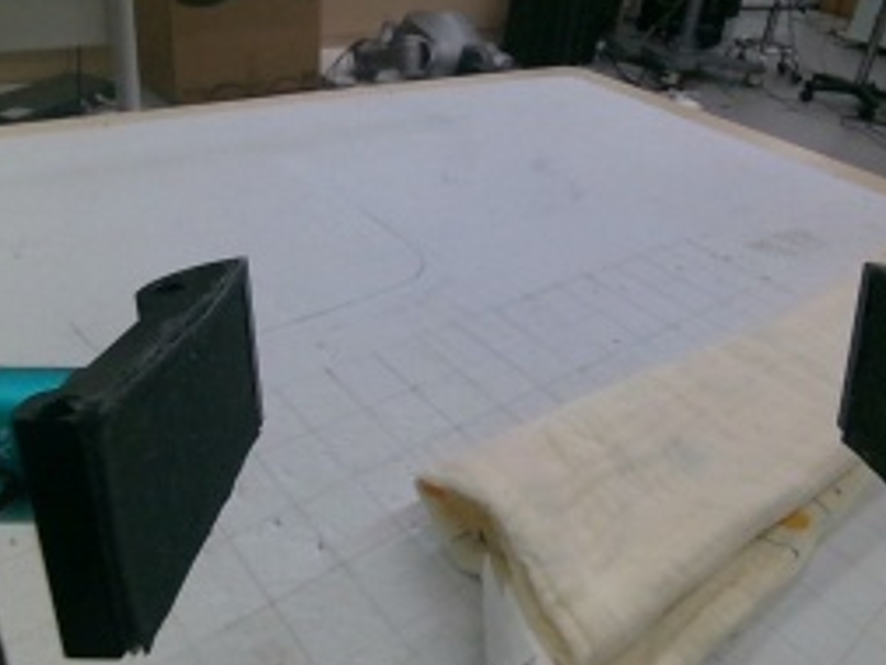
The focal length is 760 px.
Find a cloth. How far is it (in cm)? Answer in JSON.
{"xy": [649, 505], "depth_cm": 20.4}
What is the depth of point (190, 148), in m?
0.421
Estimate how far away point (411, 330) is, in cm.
29.2
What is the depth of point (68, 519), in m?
0.064
